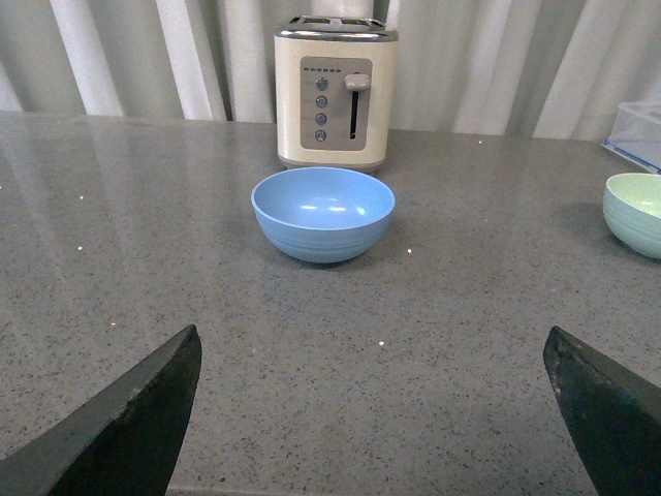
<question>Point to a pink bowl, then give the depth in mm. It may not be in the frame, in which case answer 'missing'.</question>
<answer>missing</answer>
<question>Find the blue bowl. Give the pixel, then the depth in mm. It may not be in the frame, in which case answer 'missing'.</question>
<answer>column 322, row 214, 456 millimetres</answer>
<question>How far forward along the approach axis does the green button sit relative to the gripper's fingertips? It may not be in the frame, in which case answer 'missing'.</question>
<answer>missing</answer>
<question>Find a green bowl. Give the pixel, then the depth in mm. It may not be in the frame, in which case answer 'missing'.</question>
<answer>column 635, row 212, 397 millimetres</answer>
